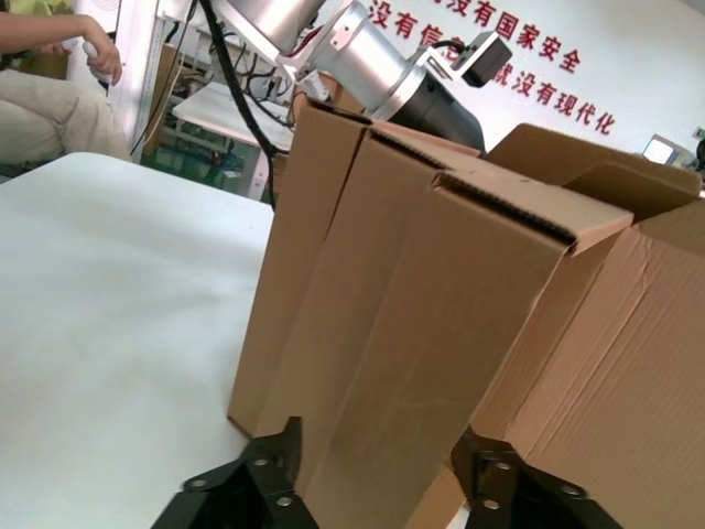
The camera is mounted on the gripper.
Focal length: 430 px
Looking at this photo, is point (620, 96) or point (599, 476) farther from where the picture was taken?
point (620, 96)
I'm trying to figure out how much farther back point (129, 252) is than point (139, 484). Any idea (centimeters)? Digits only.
22.3
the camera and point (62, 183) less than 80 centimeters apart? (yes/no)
yes
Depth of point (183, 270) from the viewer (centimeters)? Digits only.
49.2
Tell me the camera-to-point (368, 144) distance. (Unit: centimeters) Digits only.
18.4
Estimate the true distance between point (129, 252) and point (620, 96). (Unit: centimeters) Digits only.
470.9
